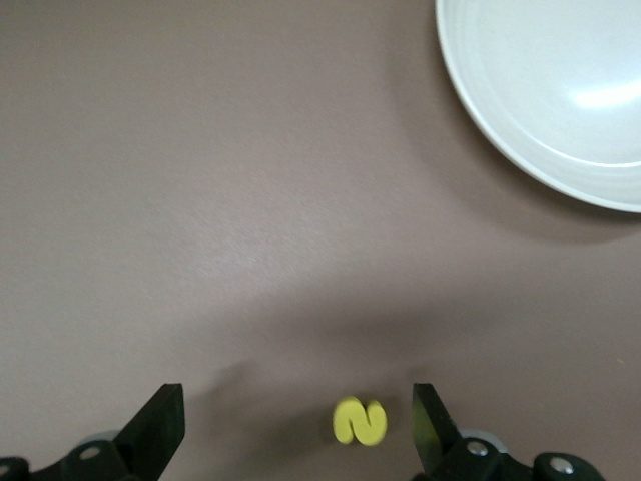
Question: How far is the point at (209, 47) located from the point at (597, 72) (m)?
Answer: 0.206 m

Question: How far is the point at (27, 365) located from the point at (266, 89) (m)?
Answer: 0.183 m

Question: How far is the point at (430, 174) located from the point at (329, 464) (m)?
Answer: 0.154 m

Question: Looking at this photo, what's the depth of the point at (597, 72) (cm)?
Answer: 20.4 cm

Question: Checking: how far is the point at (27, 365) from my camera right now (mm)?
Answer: 189 mm

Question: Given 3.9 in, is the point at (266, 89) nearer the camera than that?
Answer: no

